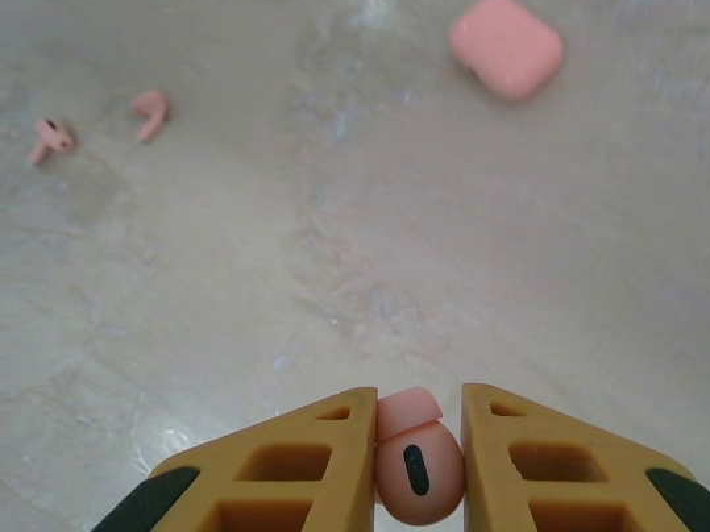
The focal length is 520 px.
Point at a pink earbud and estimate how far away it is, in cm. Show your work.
Position in the image: (54, 137)
Edges: (37, 141), (71, 148)
Apparent span = √((71 − 37)² + (148 − 141)²) = 35 px
Real span ≈ 2.1 cm
Distance from the camera = focal length × real span / apparent span = 520 × 2.1 / 35 = 31.2 cm
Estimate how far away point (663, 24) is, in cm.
28.2
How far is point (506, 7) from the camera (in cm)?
27.9
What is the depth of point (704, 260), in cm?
24.2
